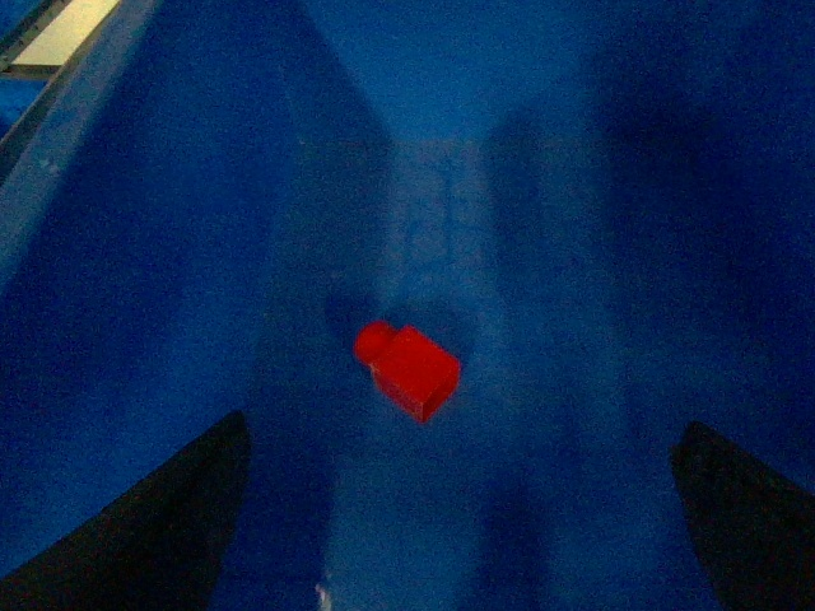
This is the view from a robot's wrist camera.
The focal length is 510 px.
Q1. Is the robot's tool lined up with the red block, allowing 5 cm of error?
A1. No.

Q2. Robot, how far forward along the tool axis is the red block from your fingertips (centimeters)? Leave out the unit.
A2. 14.1

